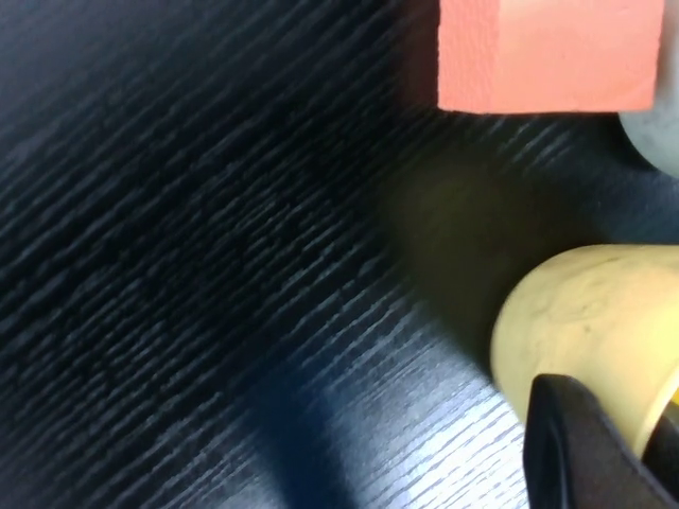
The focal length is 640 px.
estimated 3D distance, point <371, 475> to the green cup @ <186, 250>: no green cup in this image
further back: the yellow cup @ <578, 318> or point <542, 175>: point <542, 175>
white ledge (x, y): not in view
